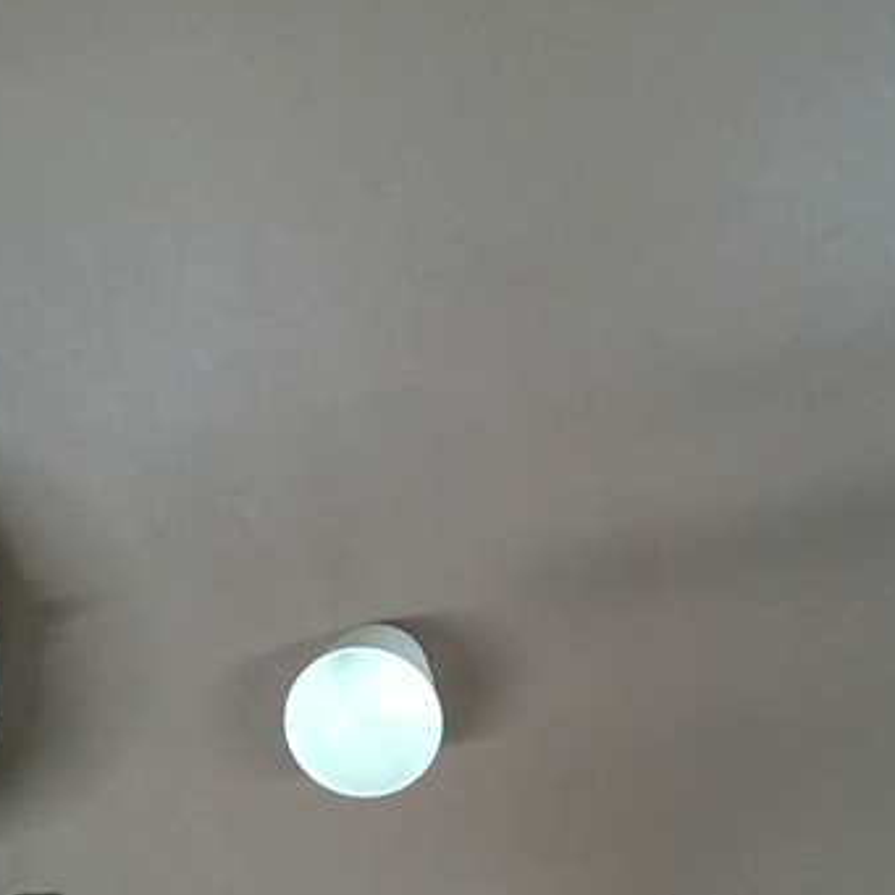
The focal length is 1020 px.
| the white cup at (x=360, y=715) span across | 8.0 cm |
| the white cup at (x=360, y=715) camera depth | 49.5 cm |
